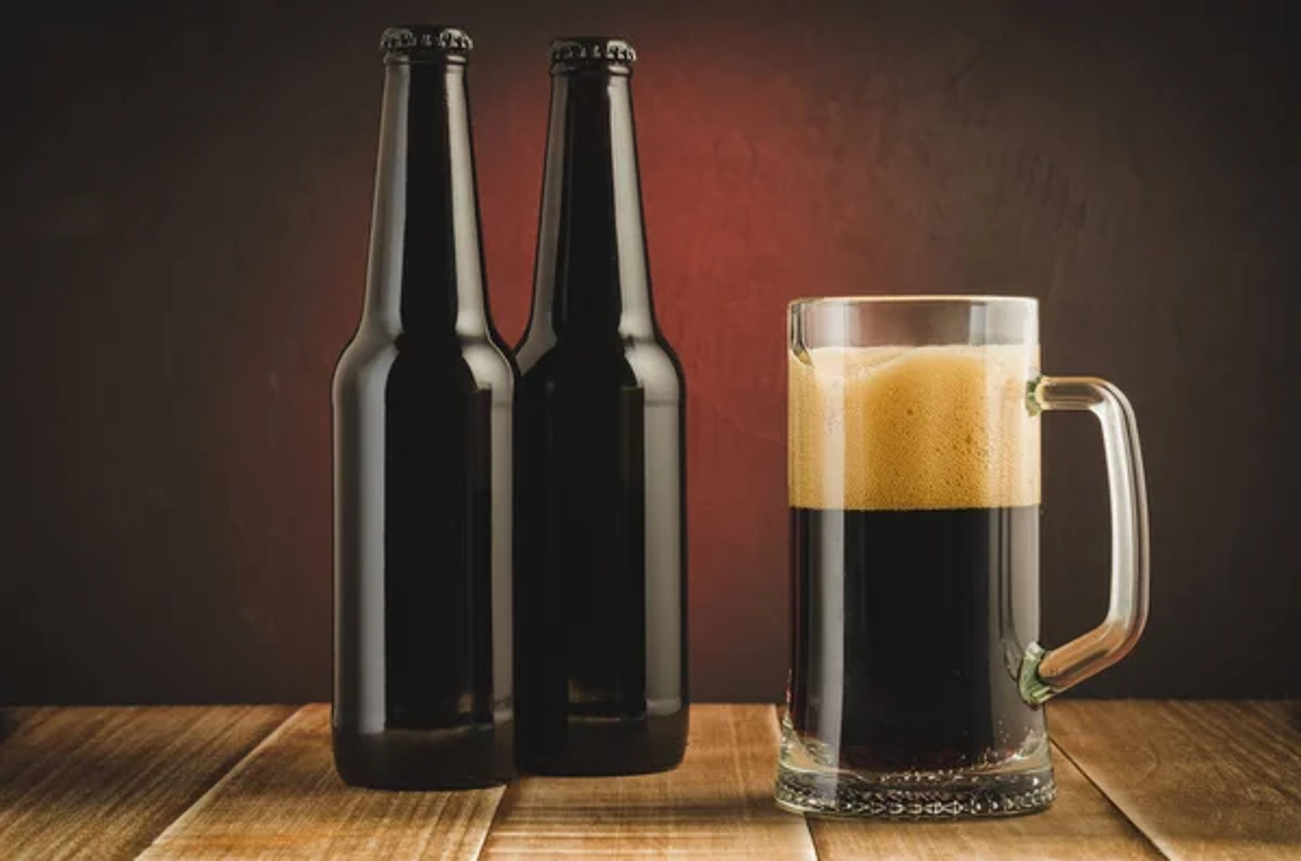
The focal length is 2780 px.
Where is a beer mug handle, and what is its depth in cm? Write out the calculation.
Pixel: (1126, 543)
Edges: (1087, 677), (1109, 387)
Size in pixels = √((1109 - 1087)² + (677 - 387)²) = 291 px
Actual size ≈ 8.7 cm
Distance from the camera = focal length × actual size / size in pixels = 2780 × 8.7 / 291 = 83.1 cm
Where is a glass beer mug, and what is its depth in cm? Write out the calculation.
Pixel: (933, 558)
Edges: (924, 814), (942, 298)
Size in pixels = √((942 - 924)² + (814 - 298)²) = 516 px
Actual size ≈ 15.3 cm
Distance from the camera = focal length × actual size / size in pixels = 2780 × 15.3 / 516 = 82.4 cm
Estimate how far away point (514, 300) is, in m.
1.054
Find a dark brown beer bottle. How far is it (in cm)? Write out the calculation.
Pixel: (426, 463)
Edges: (419, 788), (426, 27)
Size in pixels = √((426 - 419)² + (788 - 27)²) = 761 px
Actual size ≈ 23.6 cm
Distance from the camera = focal length × actual size / size in pixels = 2780 × 23.6 / 761 = 86.2 cm
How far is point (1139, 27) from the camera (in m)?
1.054
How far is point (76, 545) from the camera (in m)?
1.068
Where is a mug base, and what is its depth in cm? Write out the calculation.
Pixel: (911, 788)
Edges: (777, 784), (1054, 790)
Size in pixels = √((1054 - 777)² + (790 - 784)²) = 277 px
Actual size ≈ 8.2 cm
Distance from the camera = focal length × actual size / size in pixels = 2780 × 8.2 / 277 = 82.3 cm
